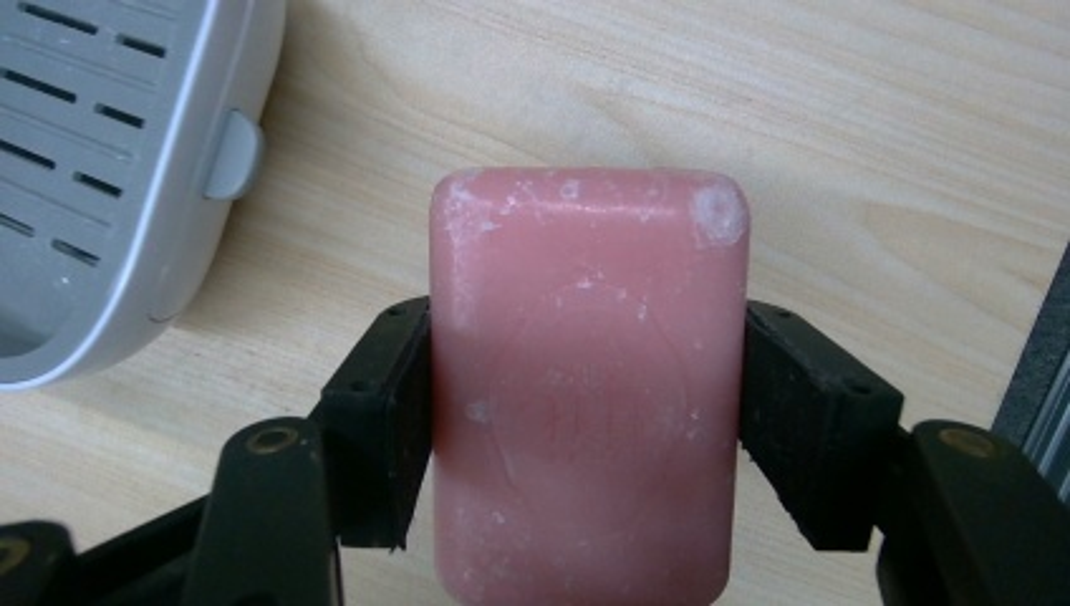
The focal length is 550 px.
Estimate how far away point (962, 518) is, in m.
0.05
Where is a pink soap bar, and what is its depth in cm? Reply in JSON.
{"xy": [589, 258], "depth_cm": 7.9}
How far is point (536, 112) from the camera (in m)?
0.16
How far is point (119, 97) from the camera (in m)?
0.13
